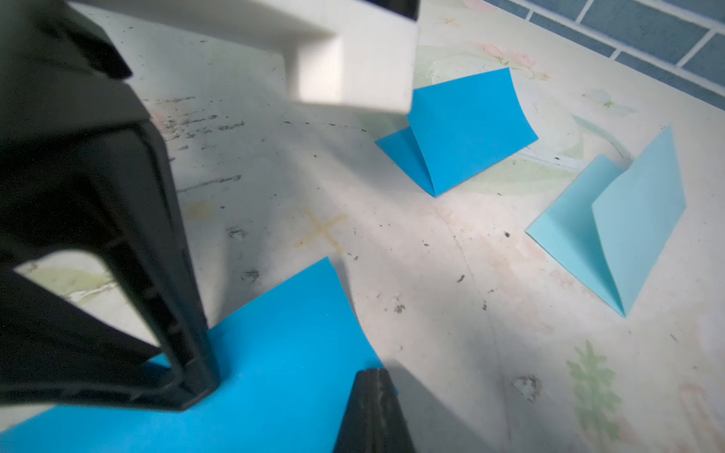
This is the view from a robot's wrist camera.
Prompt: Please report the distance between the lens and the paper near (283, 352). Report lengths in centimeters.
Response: 10.1 centimeters.

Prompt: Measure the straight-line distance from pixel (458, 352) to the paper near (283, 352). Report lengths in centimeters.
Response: 7.5 centimeters.

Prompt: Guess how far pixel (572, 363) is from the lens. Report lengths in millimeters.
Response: 116 millimeters.

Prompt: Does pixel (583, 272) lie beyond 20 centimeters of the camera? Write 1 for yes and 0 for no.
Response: 0

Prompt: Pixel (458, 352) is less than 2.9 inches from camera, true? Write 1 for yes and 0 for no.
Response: 0

